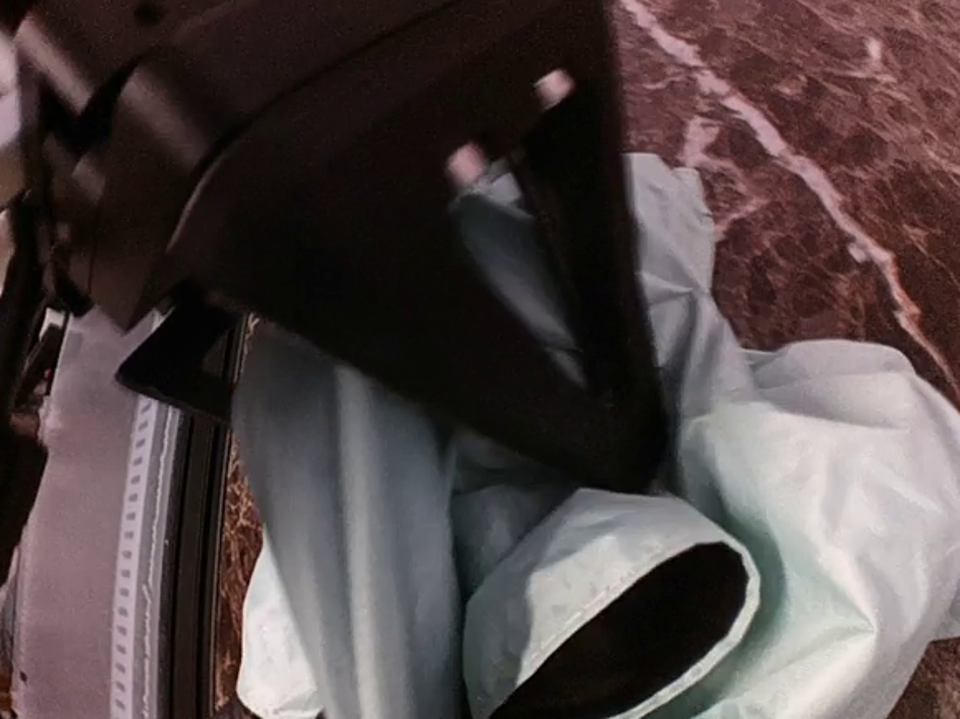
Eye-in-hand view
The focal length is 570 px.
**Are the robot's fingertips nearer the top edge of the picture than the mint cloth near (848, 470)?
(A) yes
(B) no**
(B)

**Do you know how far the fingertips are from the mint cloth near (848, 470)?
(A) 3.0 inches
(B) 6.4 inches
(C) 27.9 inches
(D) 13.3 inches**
(A)

